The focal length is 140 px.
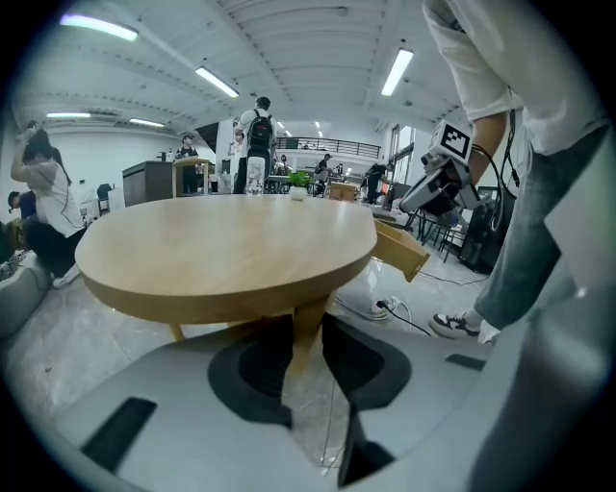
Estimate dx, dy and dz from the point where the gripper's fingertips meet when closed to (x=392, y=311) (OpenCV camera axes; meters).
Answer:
(0.417, 0.287, 0.517)

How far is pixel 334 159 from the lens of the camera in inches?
279.06

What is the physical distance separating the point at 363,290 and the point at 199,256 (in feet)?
2.870

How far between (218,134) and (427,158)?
5575 millimetres

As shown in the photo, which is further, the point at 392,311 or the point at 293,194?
the point at 392,311

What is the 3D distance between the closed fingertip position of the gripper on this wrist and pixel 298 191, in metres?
0.422

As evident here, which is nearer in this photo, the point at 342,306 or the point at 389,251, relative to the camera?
the point at 389,251

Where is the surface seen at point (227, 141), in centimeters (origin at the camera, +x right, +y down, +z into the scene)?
(-241.9, -312.6, 355.3)

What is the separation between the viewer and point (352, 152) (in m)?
6.779

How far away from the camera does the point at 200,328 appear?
1.426 feet

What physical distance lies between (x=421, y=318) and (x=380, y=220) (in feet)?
9.295

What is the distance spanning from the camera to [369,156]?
21.915 feet

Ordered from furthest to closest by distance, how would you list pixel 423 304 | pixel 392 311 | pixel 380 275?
1. pixel 380 275
2. pixel 423 304
3. pixel 392 311

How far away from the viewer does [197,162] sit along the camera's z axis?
0.793 metres

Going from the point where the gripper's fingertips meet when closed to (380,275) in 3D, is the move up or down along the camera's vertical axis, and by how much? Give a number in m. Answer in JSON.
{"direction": "down", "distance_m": 0.180}

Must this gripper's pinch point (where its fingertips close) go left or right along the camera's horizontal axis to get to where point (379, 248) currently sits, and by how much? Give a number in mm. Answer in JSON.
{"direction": "right", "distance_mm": 230}

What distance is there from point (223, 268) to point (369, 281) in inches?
38.60

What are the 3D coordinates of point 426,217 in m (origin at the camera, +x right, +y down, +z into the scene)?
(1.998, -0.442, 2.004)

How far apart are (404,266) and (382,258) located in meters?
0.085

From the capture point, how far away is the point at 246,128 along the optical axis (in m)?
1.542

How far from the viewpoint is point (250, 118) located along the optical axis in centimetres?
145.2

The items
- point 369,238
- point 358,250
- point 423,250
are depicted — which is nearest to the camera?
point 358,250

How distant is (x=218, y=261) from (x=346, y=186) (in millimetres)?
3528

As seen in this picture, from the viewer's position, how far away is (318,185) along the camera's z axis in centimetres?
411.7

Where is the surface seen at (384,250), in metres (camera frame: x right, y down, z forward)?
(0.254, 0.021, 0.443)

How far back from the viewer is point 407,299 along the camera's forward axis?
78.3 centimetres
